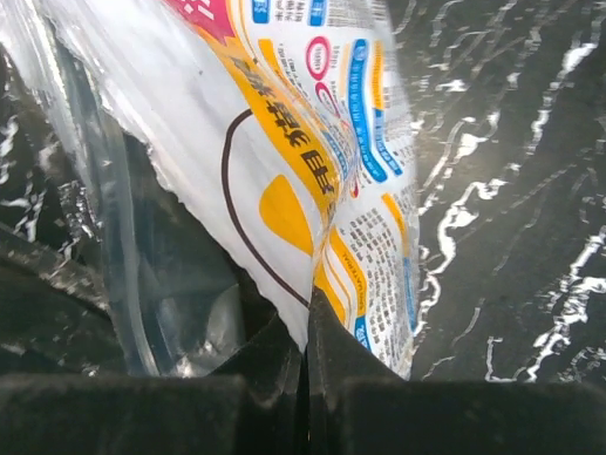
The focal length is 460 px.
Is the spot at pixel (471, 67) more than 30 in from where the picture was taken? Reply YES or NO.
NO

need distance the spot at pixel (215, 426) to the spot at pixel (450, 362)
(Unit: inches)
Somewhere around 17 in.

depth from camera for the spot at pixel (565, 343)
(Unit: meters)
It's about 0.41 m away.

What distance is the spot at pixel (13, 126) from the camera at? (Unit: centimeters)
Depth: 38 cm.

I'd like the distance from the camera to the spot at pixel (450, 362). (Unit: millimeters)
Looks like 416 mm.

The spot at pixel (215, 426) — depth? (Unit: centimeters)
The depth is 3 cm.

